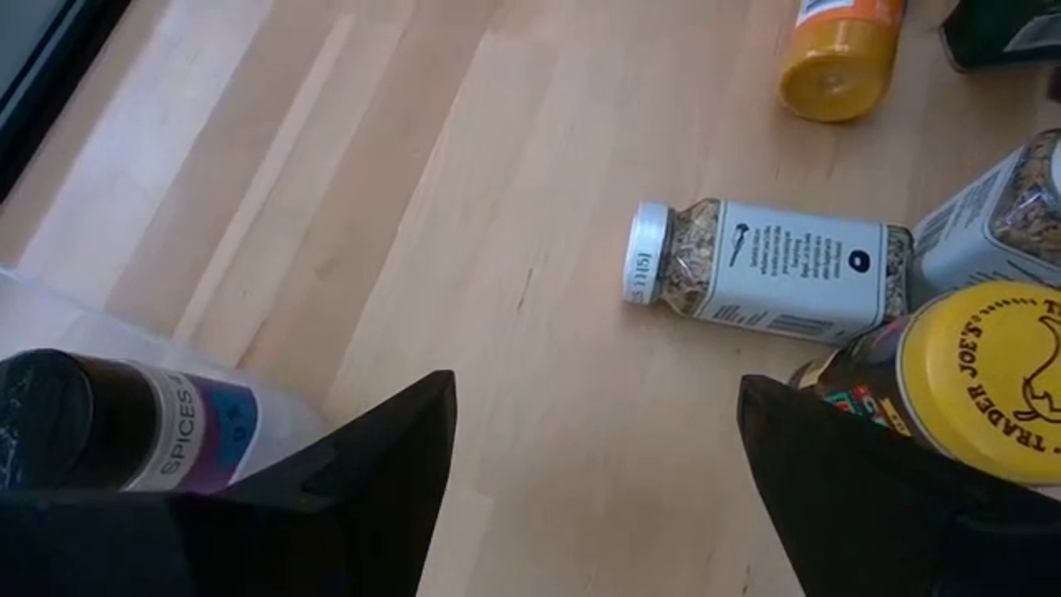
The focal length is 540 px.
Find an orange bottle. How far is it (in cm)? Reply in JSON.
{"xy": [846, 60], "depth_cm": 23.5}
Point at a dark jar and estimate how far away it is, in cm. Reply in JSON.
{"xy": [100, 422], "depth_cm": 14.9}
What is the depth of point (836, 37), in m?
0.236
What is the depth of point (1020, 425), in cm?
12.3
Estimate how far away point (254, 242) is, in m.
0.292
